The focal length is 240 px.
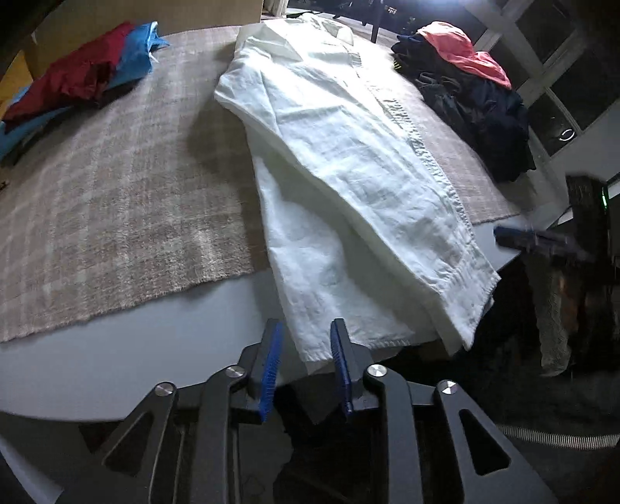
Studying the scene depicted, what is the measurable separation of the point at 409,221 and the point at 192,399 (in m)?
0.19

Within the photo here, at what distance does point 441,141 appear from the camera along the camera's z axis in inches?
11.70

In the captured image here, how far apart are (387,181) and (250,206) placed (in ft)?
0.39

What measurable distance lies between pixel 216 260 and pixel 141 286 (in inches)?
2.41

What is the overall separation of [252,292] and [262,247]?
0.112ft

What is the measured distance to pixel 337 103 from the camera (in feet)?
0.73

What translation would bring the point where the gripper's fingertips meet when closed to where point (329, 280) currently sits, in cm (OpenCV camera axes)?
(1.6, -2.0, 3.9)

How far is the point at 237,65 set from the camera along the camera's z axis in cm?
18.6

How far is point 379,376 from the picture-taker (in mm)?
73

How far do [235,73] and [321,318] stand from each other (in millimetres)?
249

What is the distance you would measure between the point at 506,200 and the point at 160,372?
0.54 m

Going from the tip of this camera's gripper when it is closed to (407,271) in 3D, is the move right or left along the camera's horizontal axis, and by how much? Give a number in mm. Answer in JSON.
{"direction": "right", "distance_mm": 77}

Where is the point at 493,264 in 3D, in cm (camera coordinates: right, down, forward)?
(24.6, 0.5, 24.5)

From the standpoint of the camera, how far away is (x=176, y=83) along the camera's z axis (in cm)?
21.2

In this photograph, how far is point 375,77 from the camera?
0.32m

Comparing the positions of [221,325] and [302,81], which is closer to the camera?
[221,325]

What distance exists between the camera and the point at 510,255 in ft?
0.86

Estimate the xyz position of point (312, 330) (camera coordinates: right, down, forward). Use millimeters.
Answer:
(3, 45, 150)

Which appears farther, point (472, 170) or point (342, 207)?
point (472, 170)

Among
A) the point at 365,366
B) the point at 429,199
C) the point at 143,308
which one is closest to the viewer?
the point at 365,366

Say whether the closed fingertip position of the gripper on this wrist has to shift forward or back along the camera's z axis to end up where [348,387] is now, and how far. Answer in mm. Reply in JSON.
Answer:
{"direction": "back", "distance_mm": 59}

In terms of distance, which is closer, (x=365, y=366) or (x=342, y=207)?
(x=365, y=366)

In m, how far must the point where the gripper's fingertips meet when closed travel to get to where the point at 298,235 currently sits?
0.07

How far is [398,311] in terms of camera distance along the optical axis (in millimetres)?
179

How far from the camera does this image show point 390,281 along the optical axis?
0.599 ft

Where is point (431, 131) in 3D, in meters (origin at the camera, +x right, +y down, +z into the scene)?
(0.196, -0.205, 0.300)

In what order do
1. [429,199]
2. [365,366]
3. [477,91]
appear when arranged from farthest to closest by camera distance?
[477,91], [429,199], [365,366]
